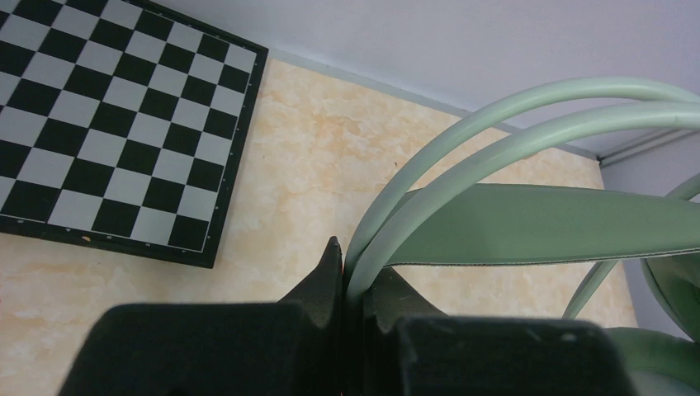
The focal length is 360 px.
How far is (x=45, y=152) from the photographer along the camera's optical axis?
357 mm

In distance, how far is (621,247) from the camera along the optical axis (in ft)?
0.32

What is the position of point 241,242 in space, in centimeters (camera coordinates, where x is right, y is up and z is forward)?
(-13.9, -5.4, 43.2)

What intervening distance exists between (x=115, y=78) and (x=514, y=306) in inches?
25.69

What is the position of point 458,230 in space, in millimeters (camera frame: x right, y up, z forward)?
(30, -10, 105)

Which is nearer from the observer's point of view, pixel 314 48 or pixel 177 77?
pixel 177 77

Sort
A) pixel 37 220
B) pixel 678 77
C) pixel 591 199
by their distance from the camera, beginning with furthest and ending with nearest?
pixel 678 77, pixel 37 220, pixel 591 199

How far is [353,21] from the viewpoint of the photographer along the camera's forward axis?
0.50 meters

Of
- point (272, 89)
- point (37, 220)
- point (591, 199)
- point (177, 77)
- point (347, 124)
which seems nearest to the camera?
point (591, 199)

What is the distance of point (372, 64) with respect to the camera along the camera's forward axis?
0.58 m

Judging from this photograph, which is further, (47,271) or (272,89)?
(272,89)

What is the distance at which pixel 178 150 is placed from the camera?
41.3 cm

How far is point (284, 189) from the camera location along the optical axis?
47.7cm

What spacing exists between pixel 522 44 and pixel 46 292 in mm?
670

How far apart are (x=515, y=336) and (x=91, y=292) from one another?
434mm

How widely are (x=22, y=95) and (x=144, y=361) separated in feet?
1.56

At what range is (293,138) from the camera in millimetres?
506

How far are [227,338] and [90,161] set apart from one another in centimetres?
43.2

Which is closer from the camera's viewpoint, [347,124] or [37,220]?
[37,220]

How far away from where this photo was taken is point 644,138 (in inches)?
31.24

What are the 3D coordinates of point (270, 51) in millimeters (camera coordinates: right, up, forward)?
(-129, 221, 535)

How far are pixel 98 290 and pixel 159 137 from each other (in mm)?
175

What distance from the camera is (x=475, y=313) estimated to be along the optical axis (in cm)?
54.9
